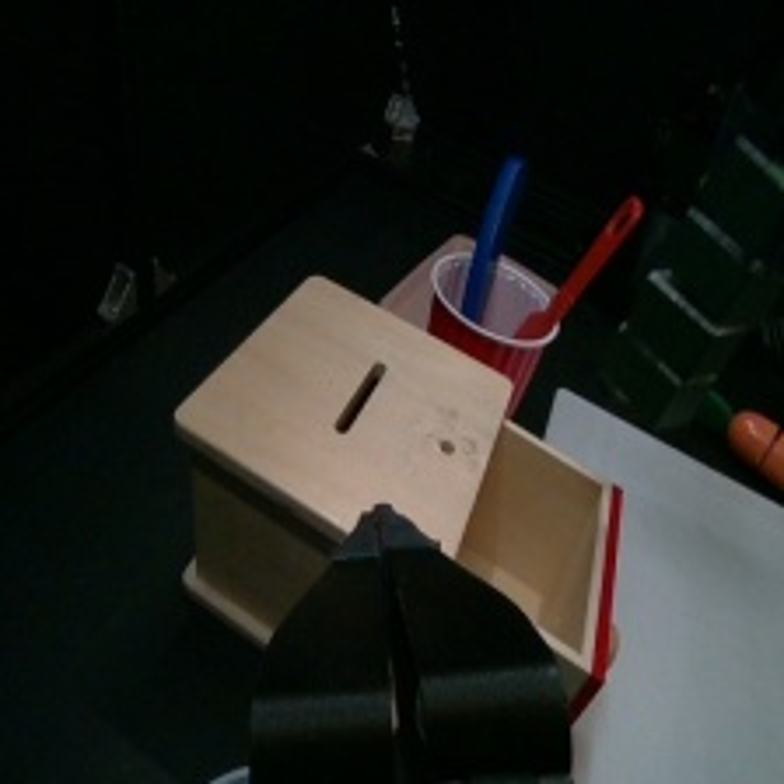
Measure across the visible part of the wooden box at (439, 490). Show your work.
True size ≈ 20.6 cm
Endpoints: (179, 436), (610, 527)
Size in the image = √((610 − 179)² + (527 − 436)²) = 441 px
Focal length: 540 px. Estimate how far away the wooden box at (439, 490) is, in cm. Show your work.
Depth = focal length × true size ÷ size in the image = 540 × 20.6 ÷ 441 = 25.2 cm
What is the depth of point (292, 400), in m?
0.26
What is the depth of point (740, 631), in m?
0.35
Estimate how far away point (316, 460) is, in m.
0.23
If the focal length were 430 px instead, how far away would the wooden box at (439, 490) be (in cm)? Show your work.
Depth = focal length × true size ÷ size in the image = 430 × 20.6 ÷ 441 = 20.1 cm
